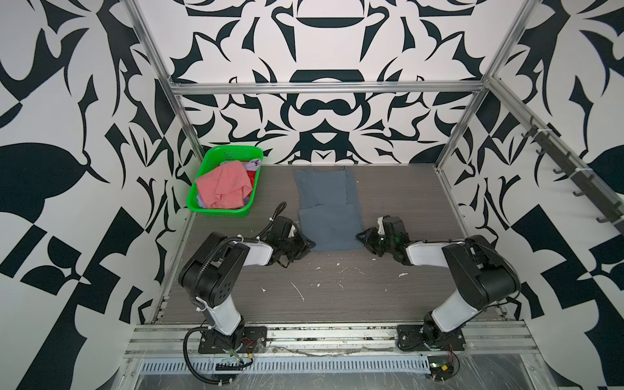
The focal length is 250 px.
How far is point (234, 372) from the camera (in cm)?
73.2
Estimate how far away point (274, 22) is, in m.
0.80
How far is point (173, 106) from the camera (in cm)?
99.3
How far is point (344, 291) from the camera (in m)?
0.85
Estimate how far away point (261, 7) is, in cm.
76.7
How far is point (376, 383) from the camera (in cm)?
68.5
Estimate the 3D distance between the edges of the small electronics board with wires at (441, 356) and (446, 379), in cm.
5.6
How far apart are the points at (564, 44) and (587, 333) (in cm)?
76.1
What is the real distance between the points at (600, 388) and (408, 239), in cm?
52.7
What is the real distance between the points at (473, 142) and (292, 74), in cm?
79.3
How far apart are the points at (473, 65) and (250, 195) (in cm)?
97.5
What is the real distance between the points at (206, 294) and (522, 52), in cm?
114.0
